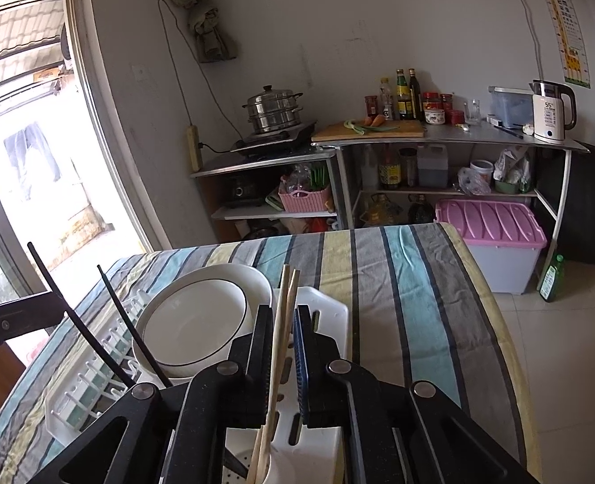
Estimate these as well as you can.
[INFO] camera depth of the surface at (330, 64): 120 cm.
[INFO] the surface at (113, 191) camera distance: 108 cm.
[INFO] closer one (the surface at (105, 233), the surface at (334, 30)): The surface at (334, 30).
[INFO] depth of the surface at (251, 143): 114 cm.
